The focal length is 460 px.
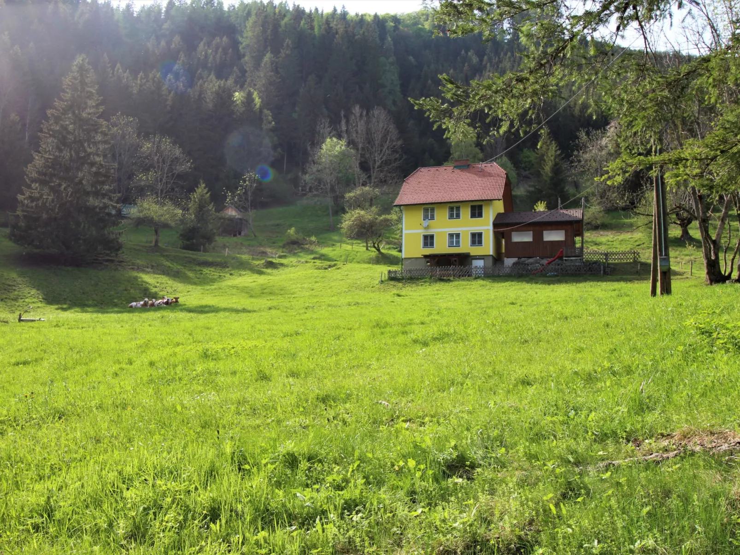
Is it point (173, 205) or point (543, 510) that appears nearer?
point (543, 510)

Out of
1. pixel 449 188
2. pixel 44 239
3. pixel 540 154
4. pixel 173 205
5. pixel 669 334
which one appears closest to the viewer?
pixel 669 334

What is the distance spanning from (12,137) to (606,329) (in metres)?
75.8

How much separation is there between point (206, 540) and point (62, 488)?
1772 millimetres

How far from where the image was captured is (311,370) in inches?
332

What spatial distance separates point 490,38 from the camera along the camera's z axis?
617 centimetres

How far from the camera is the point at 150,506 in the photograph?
12.0 feet

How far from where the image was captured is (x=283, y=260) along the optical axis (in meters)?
49.0

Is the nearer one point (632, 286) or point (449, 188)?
point (632, 286)

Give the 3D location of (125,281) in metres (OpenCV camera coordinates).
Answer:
(-18.75, 0.28, 35.47)

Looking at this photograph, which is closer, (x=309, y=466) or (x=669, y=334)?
(x=309, y=466)

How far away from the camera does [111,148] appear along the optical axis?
68188 mm

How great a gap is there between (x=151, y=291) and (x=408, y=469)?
34162 mm

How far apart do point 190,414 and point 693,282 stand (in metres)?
27.0

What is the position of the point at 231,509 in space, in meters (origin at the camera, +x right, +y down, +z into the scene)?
(-1.08, 1.81, 3.60)

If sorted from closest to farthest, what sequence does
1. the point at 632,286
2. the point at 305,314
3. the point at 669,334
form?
the point at 669,334, the point at 305,314, the point at 632,286

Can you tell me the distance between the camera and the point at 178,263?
43.3 metres

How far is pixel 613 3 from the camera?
588 centimetres

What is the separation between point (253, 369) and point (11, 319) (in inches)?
868

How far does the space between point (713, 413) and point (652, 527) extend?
93.9 inches

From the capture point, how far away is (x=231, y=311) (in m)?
23.6

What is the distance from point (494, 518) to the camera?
10.6 ft

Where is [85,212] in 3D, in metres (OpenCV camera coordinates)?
(-23.69, -5.44, 38.44)
